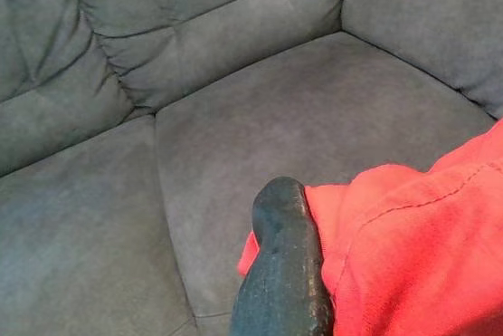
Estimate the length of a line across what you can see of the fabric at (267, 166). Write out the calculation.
Actual size ~ 46.1 cm
Edges: (173, 244), (397, 59)
Size in pixels = sqrt((397 - 173)**2 + (244 - 59)**2) = 291 px
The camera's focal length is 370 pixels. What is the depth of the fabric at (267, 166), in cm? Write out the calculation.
Depth = focal length * actual size / size in pixels = 370 * 46.1 / 291 = 58.6 cm
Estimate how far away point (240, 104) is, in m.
0.641
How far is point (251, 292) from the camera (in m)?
0.060
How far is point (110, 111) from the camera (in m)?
0.739
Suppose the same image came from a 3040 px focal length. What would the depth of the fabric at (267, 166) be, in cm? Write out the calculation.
Depth = focal length * actual size / size in pixels = 3040 * 46.1 / 291 = 481.6 cm
